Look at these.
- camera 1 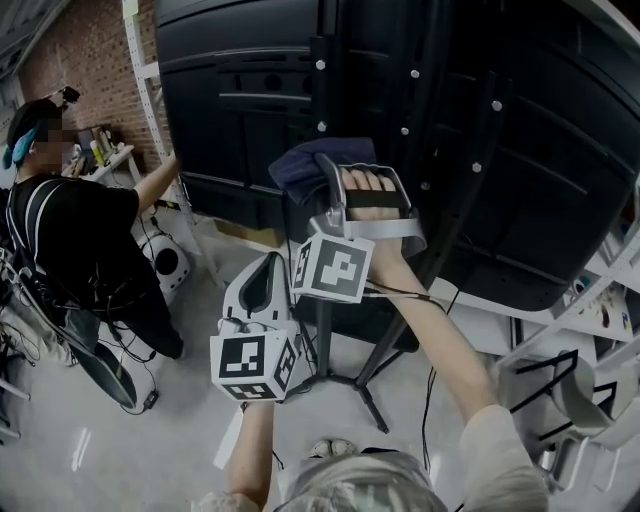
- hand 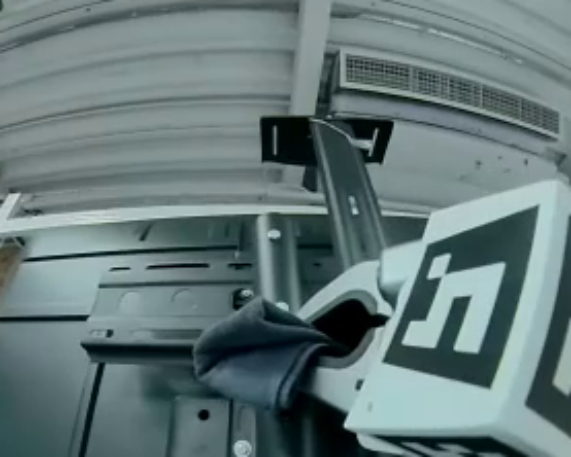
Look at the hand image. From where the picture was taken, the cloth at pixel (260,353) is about 17.5cm away.
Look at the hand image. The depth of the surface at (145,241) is 52.3cm.
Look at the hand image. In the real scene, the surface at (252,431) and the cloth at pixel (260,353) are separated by 15.9cm, point to point.
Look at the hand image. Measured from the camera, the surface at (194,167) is 192.2cm away.
